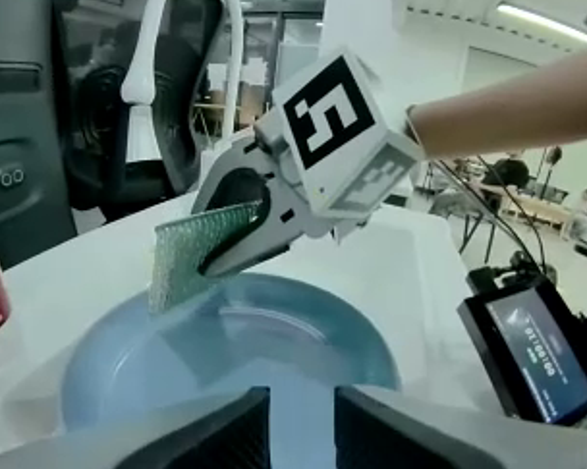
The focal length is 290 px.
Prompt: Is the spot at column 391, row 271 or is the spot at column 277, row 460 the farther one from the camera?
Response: The spot at column 391, row 271.

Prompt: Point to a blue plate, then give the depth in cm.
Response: column 263, row 358, 25 centimetres

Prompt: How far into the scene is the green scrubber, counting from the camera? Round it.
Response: 23 centimetres.

